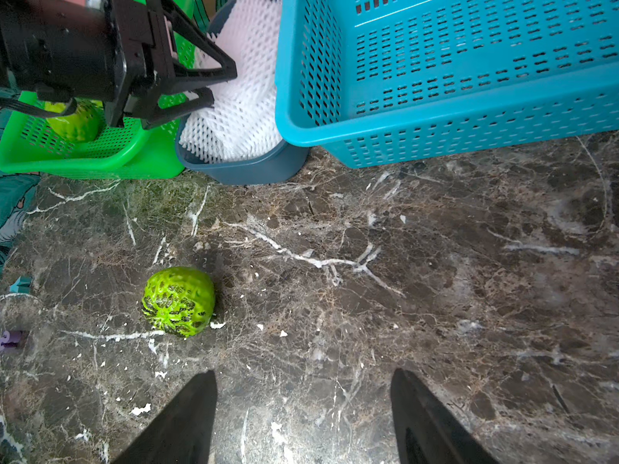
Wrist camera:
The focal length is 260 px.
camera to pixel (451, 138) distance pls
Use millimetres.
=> 225
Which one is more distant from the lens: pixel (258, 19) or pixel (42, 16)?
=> pixel (258, 19)
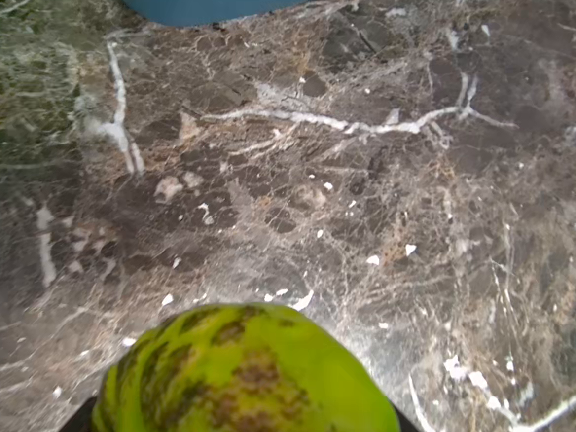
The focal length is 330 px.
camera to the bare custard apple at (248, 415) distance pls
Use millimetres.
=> 57
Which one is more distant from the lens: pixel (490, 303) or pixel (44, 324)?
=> pixel (490, 303)
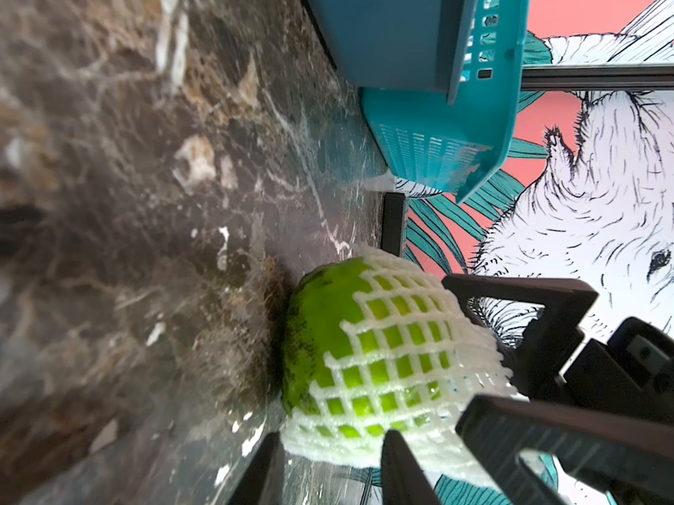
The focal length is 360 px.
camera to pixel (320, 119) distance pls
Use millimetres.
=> 186
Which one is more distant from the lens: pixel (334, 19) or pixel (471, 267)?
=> pixel (471, 267)
